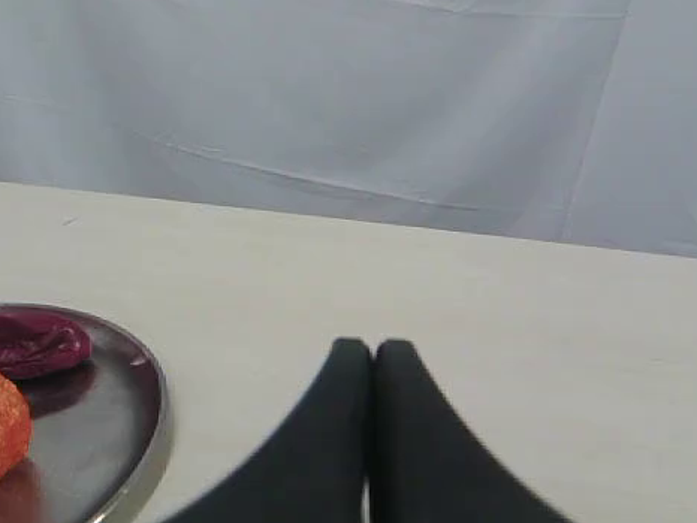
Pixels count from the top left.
range to the point at (75, 117) (centimeters) = 111.9
the point at (228, 265) vs the plate near (135, 432) closest = plate near (135, 432)
range offset the point at (685, 380) behind the point at (585, 516) (centimeters) = 10.9
